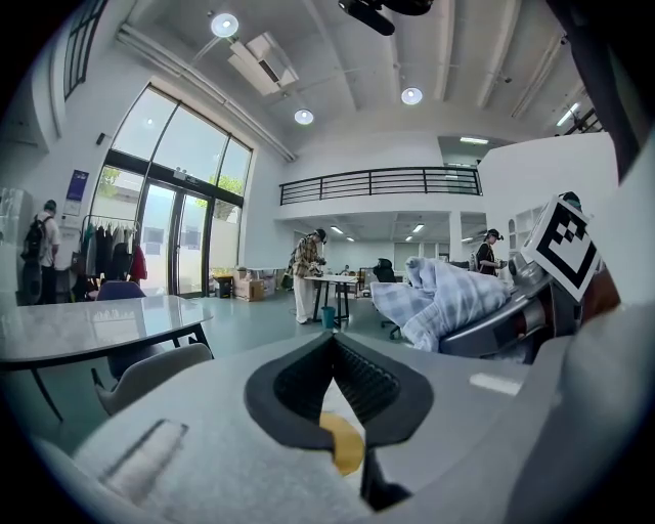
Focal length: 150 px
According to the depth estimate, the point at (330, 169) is 14.4 ft from the camera.
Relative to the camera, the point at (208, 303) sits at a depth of 8.8 ft.
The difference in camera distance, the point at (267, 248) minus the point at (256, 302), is 4.5 ft.
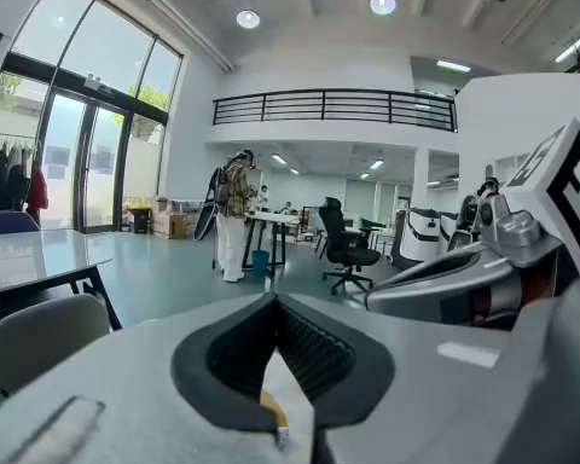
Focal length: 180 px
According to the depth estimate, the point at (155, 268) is 6.1 ft from the camera.
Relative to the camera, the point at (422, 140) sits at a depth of 9.7 ft.
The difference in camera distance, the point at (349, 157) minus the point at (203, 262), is 8.0 ft.
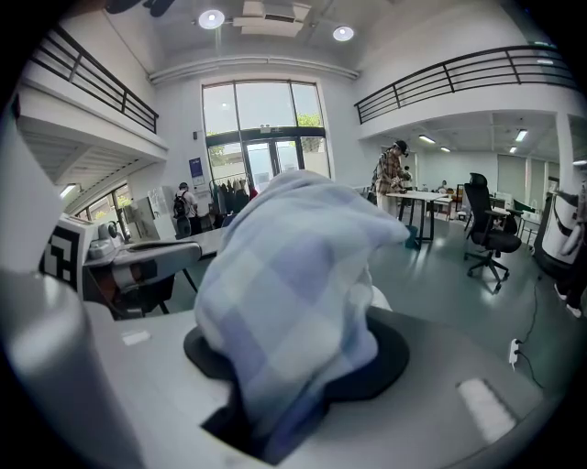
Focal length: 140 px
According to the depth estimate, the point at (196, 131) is 8.1 ft from the camera.
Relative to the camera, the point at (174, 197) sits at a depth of 8.6 ft.
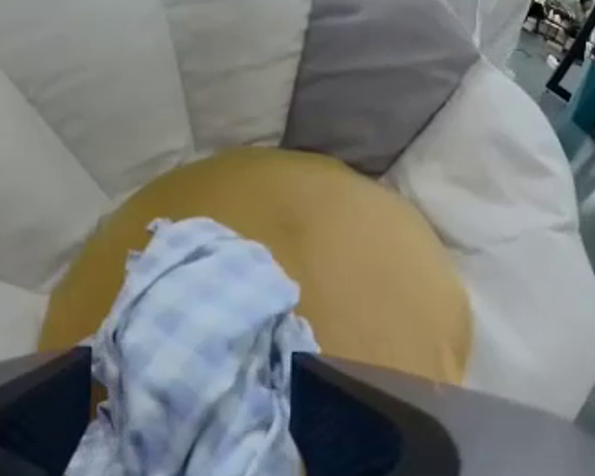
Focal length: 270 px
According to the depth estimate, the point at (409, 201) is 1.0 ft from the camera.
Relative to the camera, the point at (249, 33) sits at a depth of 0.9 ft.
